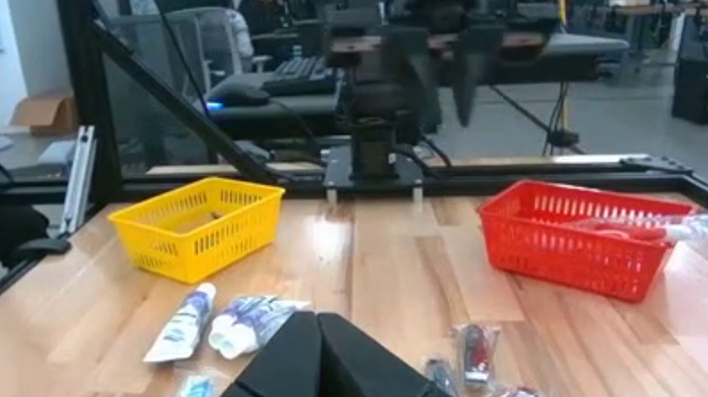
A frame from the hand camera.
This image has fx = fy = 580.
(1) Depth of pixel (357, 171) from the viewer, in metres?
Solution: 0.766 metres or so.
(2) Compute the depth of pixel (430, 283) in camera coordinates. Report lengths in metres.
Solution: That's 0.523 metres.
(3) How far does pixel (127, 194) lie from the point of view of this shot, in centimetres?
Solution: I'd estimate 76.2 centimetres.
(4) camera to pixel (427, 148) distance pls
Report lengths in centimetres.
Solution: It's 86.6 centimetres away.
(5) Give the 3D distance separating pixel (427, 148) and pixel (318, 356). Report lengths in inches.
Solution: The distance is about 31.3 inches.
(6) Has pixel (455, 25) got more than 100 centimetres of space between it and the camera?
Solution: No.
